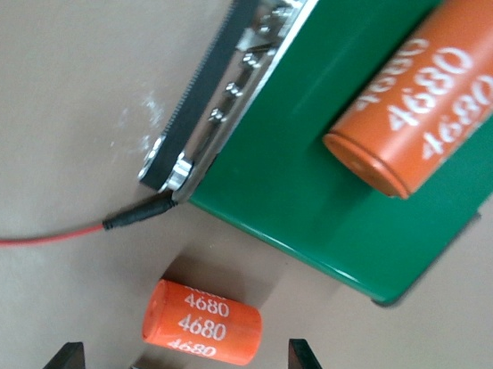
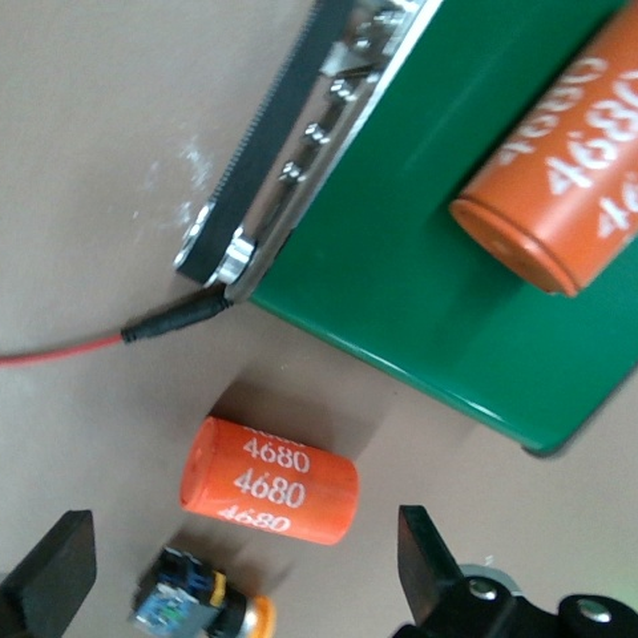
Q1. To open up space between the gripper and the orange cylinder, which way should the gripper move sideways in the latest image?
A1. Left.

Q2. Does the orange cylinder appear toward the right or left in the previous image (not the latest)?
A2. Right.

